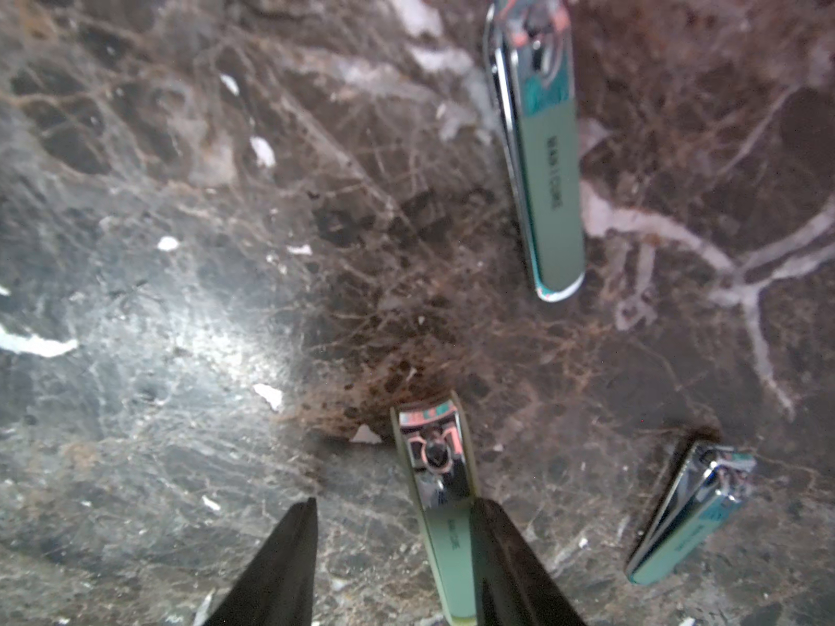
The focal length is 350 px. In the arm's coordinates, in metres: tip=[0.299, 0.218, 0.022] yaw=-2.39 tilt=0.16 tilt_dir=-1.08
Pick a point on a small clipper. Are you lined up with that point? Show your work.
Small clipper: pixel (708, 490)
Spot straight below the gripper: (390, 492)
Error right in the picture ≈ 0.089 m
Error up in the picture ≈ 0.006 m
Picture right, in the arm's axes = (cos(yaw), sin(yaw)) = (cos(-2.39), sin(-2.39)) = (-0.731, -0.683)
Picture up, in the arm's axes = (-sin(yaw), cos(yaw)) = (0.683, -0.731)
Move = error right * picture right + error up * picture up = 0.089 * (-0.731, -0.683) + 0.006 * (0.683, -0.731) = (-0.061, -0.065) m
New position = tip + move = (0.299, 0.218) + (-0.061, -0.065) = (0.238, 0.153) m
Length of the move = sqrt((-0.061)^2 + (-0.065)^2) = 0.089 m
Lined up (within 0.02 m)? 0.089 >= 0.02, so no
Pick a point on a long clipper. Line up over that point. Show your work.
Long clipper: pixel (430, 424)
Spot straight below the gripper: (390, 492)
Error right in the picture ≈ 0.010 m
Error up in the picture ≈ 0.026 m
Picture right, in the arm's axes = (cos(yaw), sin(yaw)) = (cos(-2.39), sin(-2.39)) = (-0.731, -0.683)
Picture up, in the arm's axes = (-sin(yaw), cos(yaw)) = (0.683, -0.731)
Move = error right * picture right + error up * picture up = 0.010 * (-0.731, -0.683) + 0.026 * (0.683, -0.731) = (0.010, -0.026) m
New position = tip + move = (0.299, 0.218) + (0.010, -0.026) = (0.309, 0.192) m
Length of the move = sqrt(0.010^2 + (-0.026)^2) = 0.028 m
Lined up before moving (within 0.02 m)? 0.028 >= 0.02, so no
